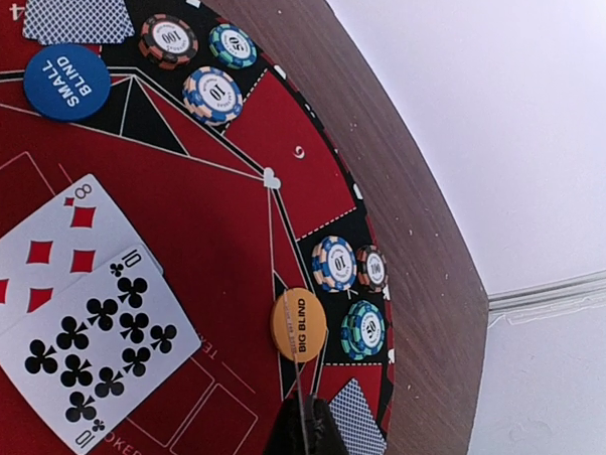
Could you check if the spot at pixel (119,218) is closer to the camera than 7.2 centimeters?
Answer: No
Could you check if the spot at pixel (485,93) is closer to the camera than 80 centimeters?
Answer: Yes
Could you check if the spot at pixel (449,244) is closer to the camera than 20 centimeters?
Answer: No
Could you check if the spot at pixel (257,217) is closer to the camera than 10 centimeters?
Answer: No
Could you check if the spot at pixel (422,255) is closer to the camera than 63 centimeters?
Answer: Yes
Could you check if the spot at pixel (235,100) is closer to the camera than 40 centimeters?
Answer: Yes
